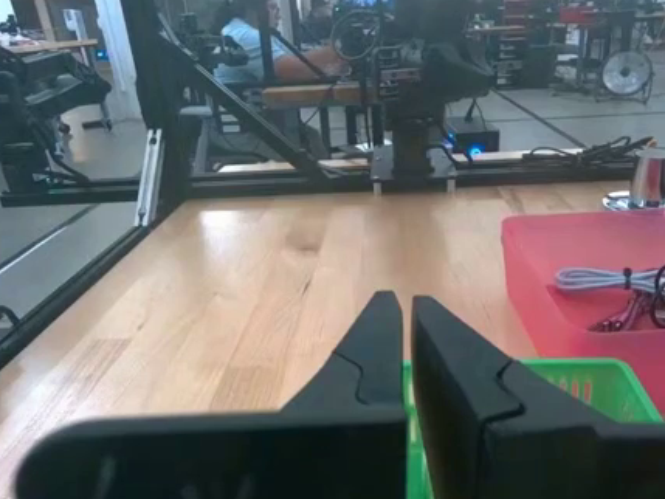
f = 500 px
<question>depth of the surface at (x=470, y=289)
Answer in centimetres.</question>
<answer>Maybe 46.8 centimetres.</answer>
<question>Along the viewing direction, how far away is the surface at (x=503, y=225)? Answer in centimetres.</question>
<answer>It's about 43.8 centimetres away.</answer>
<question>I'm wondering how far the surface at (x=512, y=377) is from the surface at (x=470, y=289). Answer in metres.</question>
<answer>0.414 metres</answer>
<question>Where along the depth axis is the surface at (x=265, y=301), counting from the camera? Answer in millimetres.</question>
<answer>483 millimetres from the camera.</answer>
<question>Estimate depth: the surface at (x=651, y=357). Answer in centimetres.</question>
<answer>Looks like 27.8 centimetres.</answer>
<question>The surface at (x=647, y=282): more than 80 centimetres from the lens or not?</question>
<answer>nope</answer>
